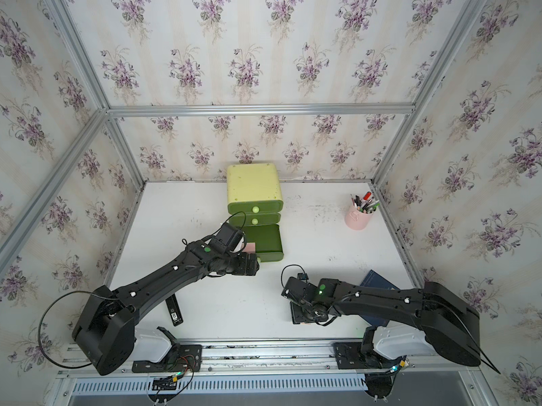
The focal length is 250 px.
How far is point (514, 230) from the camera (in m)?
0.67
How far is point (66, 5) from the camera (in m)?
0.72
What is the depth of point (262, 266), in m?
0.93
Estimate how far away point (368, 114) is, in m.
1.02
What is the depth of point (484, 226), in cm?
74.2
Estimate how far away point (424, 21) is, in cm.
77.8
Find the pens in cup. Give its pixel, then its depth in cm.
(367, 204), 101.2 cm
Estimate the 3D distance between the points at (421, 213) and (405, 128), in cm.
36.0
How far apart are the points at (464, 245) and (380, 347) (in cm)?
47.5
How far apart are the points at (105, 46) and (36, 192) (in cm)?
51.5
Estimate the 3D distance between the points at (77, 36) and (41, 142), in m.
0.36
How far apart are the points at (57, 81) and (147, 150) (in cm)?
41.8
